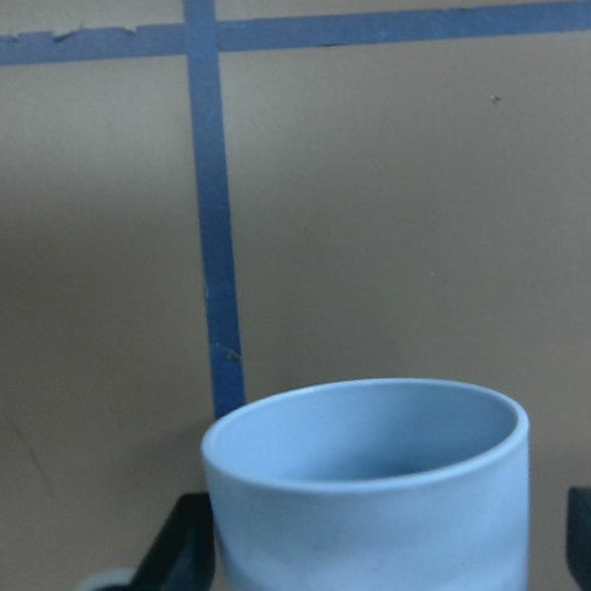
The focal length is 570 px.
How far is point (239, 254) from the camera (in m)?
0.180
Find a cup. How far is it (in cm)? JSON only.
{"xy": [361, 485], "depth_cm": 10.5}
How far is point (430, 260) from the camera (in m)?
0.181
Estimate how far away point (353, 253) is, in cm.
18.1
